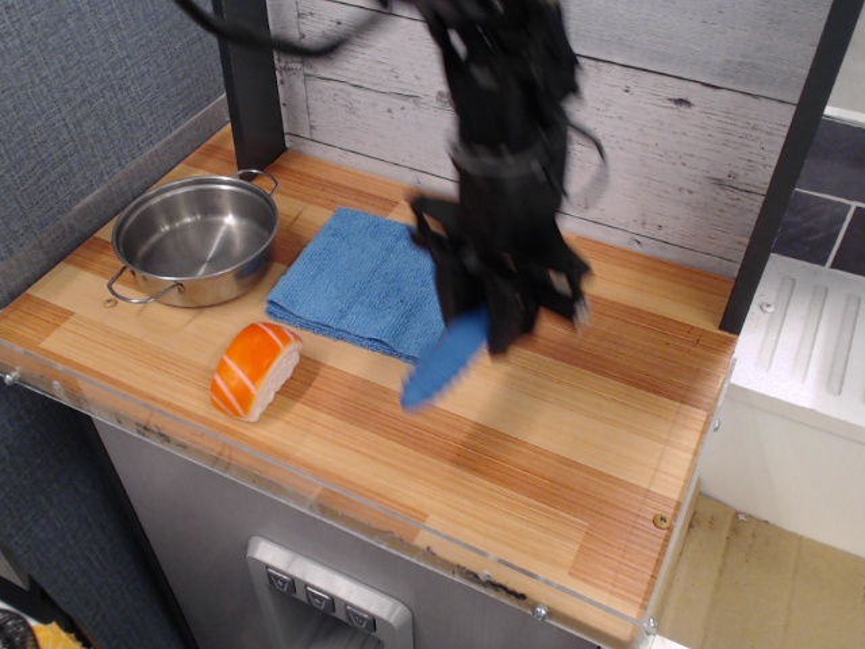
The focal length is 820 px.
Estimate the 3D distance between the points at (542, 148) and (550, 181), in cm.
2.4
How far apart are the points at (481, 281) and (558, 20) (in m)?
0.131
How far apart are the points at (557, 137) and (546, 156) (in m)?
0.011
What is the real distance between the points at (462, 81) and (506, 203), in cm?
5.4
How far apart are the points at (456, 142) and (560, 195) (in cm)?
5.9
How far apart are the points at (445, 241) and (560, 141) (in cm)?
7.9
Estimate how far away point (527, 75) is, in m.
0.328
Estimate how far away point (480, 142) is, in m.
0.343
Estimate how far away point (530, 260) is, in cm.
36.6
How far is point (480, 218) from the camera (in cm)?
36.7
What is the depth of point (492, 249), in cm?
37.2
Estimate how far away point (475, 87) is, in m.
0.329
